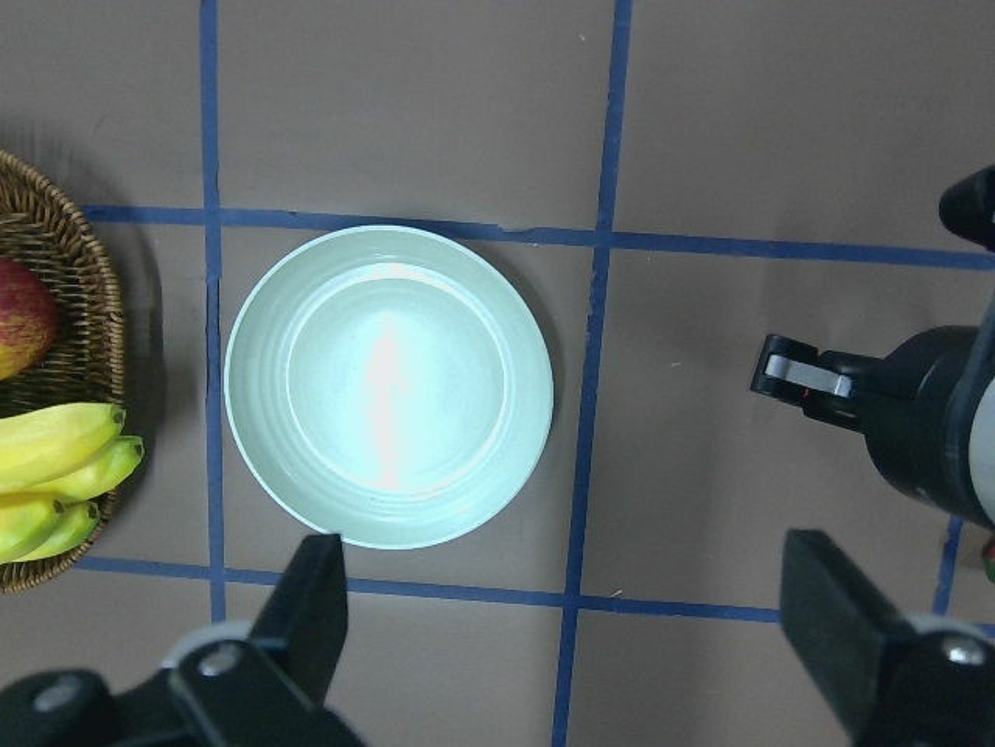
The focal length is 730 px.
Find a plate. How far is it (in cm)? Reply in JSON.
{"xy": [389, 374], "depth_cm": 45.3}
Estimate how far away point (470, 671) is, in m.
0.50
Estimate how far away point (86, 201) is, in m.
0.45
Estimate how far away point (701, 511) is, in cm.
46.9
